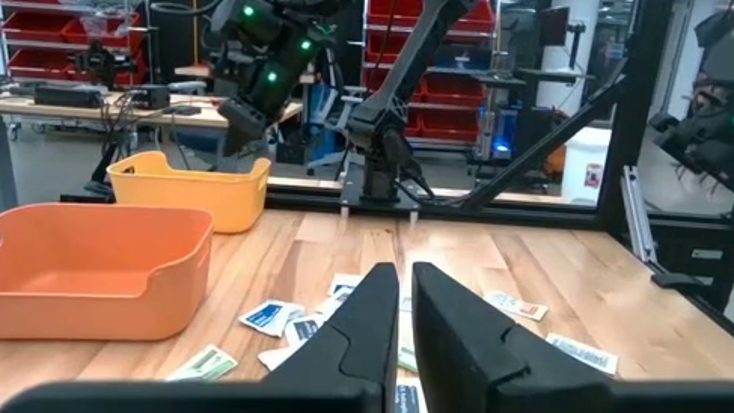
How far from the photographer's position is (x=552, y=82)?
4.049 metres

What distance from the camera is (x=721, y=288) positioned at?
0.776 m

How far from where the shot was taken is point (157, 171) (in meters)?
0.742

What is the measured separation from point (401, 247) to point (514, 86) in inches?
143.69

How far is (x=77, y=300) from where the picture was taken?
0.386 m

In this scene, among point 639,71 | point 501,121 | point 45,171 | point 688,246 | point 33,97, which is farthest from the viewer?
point 501,121

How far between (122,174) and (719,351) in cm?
69.0

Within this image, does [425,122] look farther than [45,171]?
Yes

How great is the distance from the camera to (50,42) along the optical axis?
4236mm

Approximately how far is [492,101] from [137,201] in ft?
12.870

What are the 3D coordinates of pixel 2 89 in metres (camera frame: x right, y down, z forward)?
(-1.669, -0.534, 2.190)

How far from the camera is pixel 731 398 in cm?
3.5

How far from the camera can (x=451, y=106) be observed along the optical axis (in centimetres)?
435.1

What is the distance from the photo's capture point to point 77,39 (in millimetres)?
4272

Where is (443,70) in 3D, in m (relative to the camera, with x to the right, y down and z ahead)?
(0.670, -1.192, 4.262)

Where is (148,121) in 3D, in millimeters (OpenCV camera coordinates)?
(-881, -343, 1949)

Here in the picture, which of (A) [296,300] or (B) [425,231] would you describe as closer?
(A) [296,300]

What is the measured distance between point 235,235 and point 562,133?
493mm

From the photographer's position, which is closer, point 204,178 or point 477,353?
point 477,353

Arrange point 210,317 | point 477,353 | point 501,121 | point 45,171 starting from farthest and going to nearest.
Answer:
1. point 501,121
2. point 45,171
3. point 210,317
4. point 477,353

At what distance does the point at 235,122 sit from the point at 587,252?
502 mm

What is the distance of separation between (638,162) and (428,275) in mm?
772

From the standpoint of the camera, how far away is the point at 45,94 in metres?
2.009
